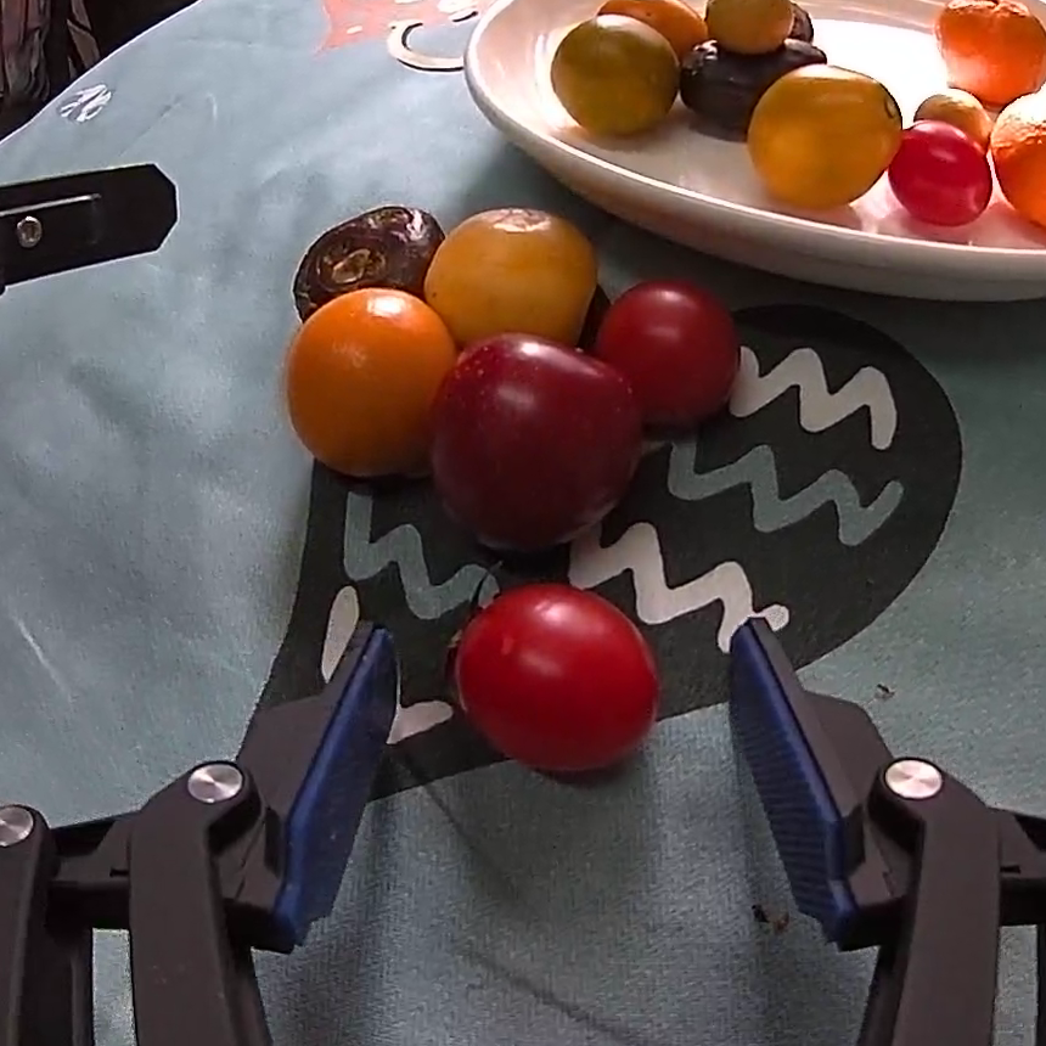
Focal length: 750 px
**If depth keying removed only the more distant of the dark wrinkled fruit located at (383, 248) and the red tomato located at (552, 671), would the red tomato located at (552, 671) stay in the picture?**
yes

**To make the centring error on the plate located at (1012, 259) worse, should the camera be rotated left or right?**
left

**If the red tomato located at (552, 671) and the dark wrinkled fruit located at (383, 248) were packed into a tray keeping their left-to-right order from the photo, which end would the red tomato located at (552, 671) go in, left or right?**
right

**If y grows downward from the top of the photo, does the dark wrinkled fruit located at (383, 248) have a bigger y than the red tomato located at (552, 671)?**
no

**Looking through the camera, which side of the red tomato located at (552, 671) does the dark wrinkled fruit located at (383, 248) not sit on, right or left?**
right

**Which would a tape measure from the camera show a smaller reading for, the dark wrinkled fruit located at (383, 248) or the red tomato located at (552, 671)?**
the red tomato

